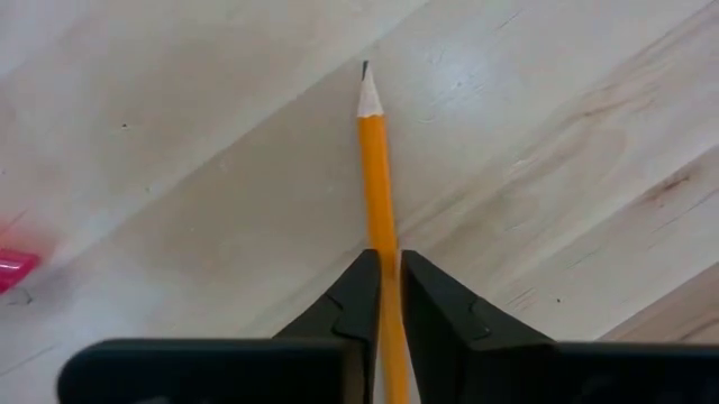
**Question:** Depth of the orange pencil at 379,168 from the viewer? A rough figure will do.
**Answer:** The orange pencil at 379,168 has a depth from the camera of 10 cm.

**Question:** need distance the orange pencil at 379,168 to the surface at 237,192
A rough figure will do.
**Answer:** A straight line from the orange pencil at 379,168 to the surface at 237,192 would be 4 cm long.

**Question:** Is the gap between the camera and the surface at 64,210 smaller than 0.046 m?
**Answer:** No.

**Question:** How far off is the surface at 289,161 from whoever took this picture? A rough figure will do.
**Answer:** The surface at 289,161 sits 10 cm from the camera.

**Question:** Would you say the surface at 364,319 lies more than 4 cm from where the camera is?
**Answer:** Yes.

